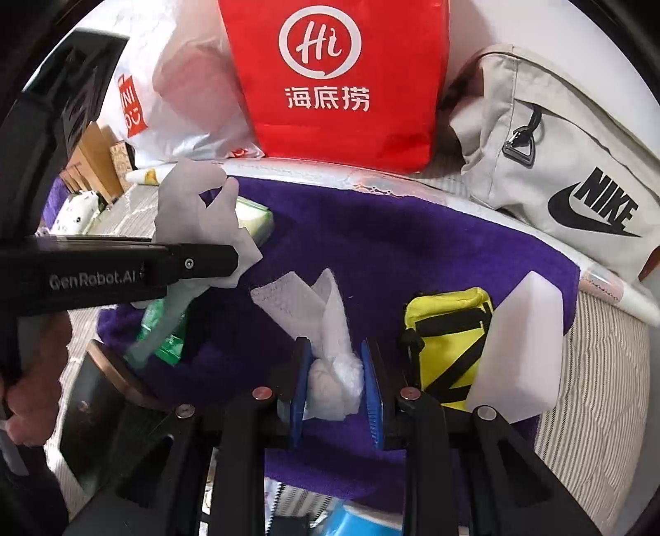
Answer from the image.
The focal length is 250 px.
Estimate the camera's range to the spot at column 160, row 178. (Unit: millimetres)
Looks like 289 mm.
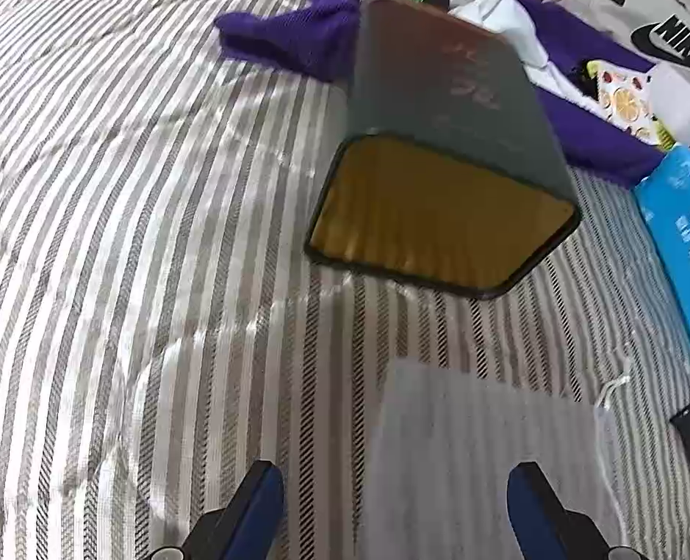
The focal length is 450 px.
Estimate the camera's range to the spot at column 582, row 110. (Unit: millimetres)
Looks like 229 mm.
